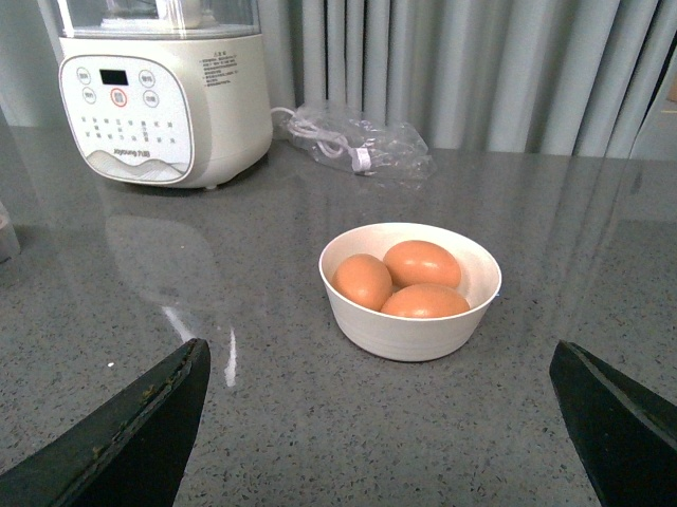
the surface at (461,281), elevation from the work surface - 2.5 cm
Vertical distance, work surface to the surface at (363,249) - 3.5 cm
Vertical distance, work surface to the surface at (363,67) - 11.3 cm
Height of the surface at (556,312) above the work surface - 0.0 cm
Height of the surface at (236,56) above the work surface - 14.4 cm
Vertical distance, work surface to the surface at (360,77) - 9.9 cm
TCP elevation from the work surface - 12.0 cm
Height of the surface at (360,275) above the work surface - 4.0 cm
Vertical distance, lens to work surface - 19.1 cm
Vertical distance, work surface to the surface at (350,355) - 0.0 cm
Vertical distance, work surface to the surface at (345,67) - 11.3 cm
